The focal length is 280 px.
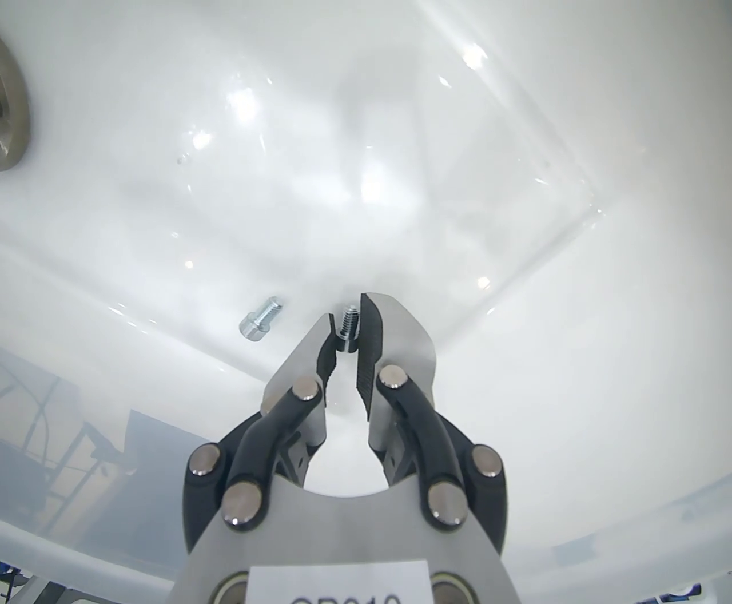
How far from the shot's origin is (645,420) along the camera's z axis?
18.0cm

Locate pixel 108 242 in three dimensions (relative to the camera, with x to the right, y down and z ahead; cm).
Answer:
(-11.5, -2.8, 12.4)

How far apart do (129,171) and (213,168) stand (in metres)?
0.03

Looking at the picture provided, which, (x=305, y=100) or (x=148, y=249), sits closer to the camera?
(x=305, y=100)

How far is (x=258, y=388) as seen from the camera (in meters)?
0.17

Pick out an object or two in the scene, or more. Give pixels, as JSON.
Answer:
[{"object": "small silver bolt", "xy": [346, 326]}]

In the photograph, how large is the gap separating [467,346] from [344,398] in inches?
3.26

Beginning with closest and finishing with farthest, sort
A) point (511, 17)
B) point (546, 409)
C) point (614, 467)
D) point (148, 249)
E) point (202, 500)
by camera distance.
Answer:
point (202, 500)
point (511, 17)
point (148, 249)
point (546, 409)
point (614, 467)

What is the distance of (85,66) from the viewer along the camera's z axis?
8.7 centimetres

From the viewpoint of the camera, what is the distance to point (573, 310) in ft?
0.48

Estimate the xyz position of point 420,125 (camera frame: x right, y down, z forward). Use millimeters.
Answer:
(27, -74, 112)

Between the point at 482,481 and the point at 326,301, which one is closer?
the point at 482,481

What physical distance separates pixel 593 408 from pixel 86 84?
12.19 inches

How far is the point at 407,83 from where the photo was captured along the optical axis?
104 mm

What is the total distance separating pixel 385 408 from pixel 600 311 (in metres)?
0.14

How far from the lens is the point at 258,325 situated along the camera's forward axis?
14.5cm

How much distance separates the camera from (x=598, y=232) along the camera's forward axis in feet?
0.42

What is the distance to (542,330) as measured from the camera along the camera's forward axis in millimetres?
153
